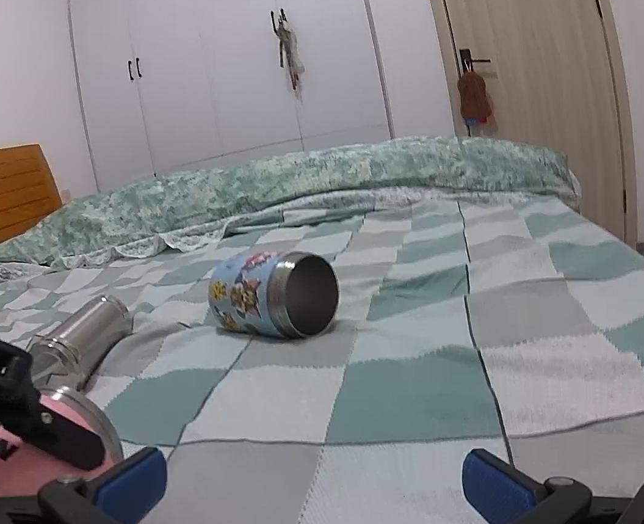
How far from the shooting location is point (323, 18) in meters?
1.982

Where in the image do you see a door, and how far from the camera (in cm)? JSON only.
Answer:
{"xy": [517, 57], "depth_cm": 184.6}

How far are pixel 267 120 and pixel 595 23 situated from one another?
1712 mm

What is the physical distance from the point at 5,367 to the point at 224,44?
2317 millimetres

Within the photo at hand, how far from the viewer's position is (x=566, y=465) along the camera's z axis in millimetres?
173

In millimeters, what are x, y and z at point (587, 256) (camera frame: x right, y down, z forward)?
(280, -17, 425)

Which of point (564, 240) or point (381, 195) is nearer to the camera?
point (564, 240)

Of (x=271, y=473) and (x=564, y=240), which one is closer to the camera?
(x=271, y=473)

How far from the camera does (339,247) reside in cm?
73.5

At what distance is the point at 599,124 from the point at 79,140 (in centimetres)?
275.0

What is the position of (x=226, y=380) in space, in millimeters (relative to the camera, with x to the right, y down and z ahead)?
(-74, 90, 336)

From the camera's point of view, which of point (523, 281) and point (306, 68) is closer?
point (523, 281)

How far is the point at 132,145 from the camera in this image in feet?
7.714

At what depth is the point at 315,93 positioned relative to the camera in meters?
2.090

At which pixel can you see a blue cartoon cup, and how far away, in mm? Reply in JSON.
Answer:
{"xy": [274, 295], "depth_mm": 379}

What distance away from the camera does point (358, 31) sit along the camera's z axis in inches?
77.58

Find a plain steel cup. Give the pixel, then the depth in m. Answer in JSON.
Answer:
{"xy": [82, 341], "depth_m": 0.383}

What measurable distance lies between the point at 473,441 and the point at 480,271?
0.259 m

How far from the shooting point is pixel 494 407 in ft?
0.767

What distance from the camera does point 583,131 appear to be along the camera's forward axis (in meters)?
1.857

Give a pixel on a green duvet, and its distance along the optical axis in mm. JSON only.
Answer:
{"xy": [315, 179], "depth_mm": 1031}
